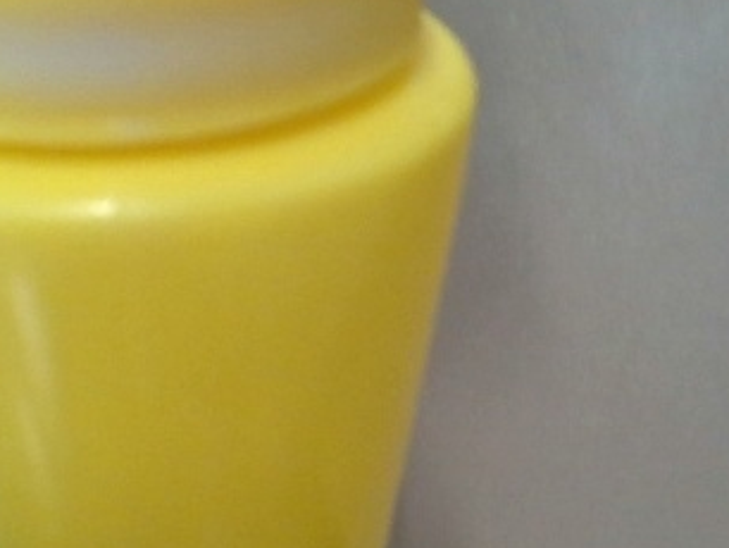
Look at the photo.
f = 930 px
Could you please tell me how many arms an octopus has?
An octopus has eight arms.
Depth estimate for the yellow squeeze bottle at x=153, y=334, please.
~2.7 inches
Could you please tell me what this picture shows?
It is a blurry close-up of a glossy yellow object, possibly a bottle or container, with a paler, slightly translucent section on top, against a plain grey background.
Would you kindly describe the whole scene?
A smooth, shiny yellow object that looks like a plastic bottle or container fills much of the view, and it is partly cut off by the frame. Its rounded shoulder leads up to a paler, whitish-yellow part, and light glints off the surface. The background is a plain, out-of-focus grey.
